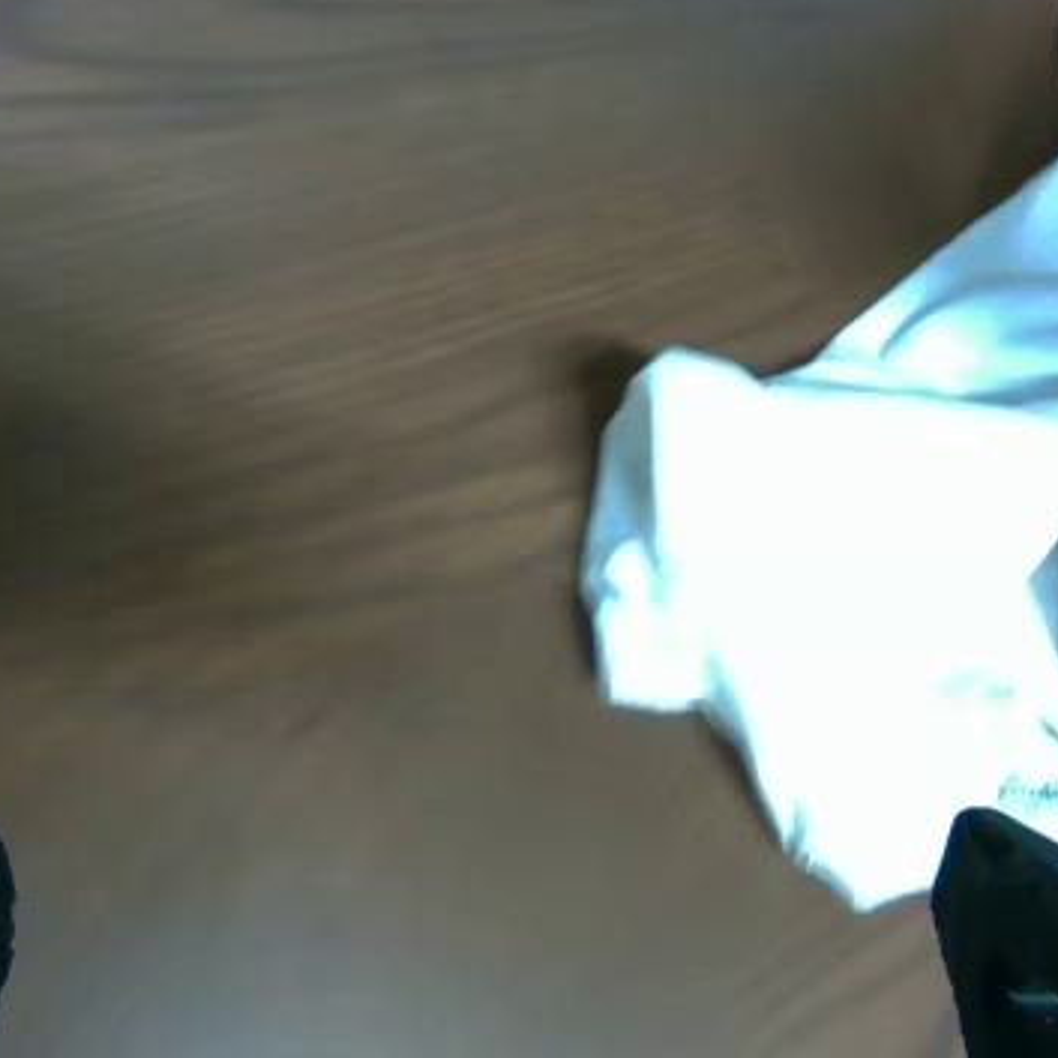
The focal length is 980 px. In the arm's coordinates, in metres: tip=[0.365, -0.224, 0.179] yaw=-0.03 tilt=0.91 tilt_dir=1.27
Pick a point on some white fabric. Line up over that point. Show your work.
White fabric: at (909, 576)
Spot straight below the gripper: (220, 910)
Error right in the image ≈ 0.228 m
Error up in the image ≈ 0.114 m
Image right, in the arm's axes = (cos(yaw), sin(yaw)) = (cos(-0.03), sin(-0.03)) = (1.000, -0.030)
Image up, in the arm's axes = (-sin(yaw), cos(yaw)) = (0.030, 1.000)
Move = error right * image right + error up * image up = 0.228 * (1.000, -0.030) + 0.114 * (0.030, 1.000) = (0.231, 0.107) m
New position = tip + move = (0.365, -0.224) + (0.231, 0.107) = (0.596, -0.117) m
Length of the move = sqrt(0.231^2 + 0.107^2) = 0.255 m
Lined up to begin with (within 0.02 m)? 0.255 >= 0.02, so no
